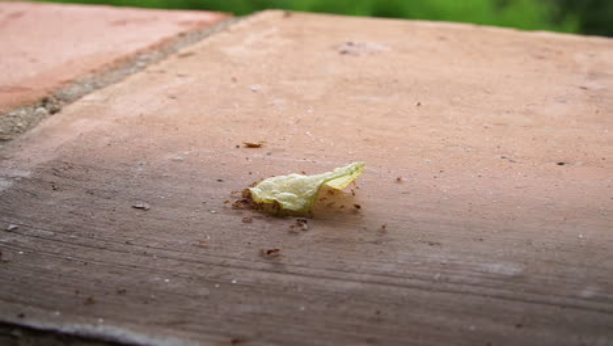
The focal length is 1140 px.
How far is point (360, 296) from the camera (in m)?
0.247
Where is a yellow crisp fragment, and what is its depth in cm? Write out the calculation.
Location: (303, 188)
Opposite edges: (253, 199), (363, 169)
Apparent size = sqrt((363 - 253)**2 + (199 - 169)**2) = 114 px
True size ~ 2.8 cm
Distance = focal length * true size / apparent size = 1140 * 2.8 / 114 = 28.0 cm
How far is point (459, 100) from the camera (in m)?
0.341
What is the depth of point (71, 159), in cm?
30.0
